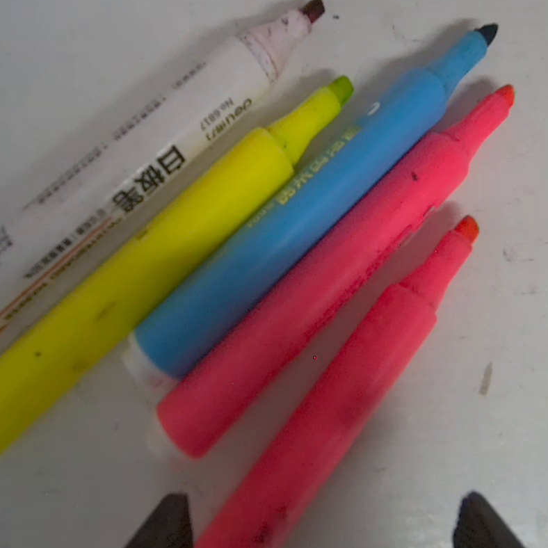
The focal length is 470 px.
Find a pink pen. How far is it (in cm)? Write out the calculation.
Pixel: (250, 528)
Edge pixels: (288, 420), (340, 458)
Apparent size = √((340 - 288)² + (458 - 420)²) = 64 px
Actual size ≈ 1.5 cm
Depth = focal length · actual size / apparent size = 470 · 1.5 / 64 = 11.0 cm
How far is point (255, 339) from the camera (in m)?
0.108
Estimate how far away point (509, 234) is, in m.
0.130
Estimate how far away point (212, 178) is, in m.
0.112
